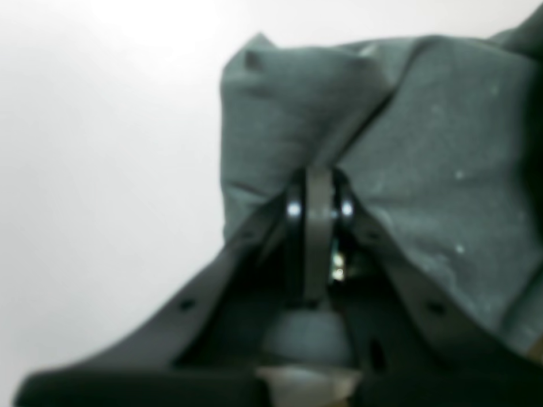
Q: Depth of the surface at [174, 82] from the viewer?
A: 116 mm
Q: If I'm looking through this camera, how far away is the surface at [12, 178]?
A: 108 mm
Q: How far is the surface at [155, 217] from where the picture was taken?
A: 119 mm
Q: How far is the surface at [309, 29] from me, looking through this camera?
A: 123 mm
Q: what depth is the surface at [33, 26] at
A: 106 mm
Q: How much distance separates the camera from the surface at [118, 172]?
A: 115 mm
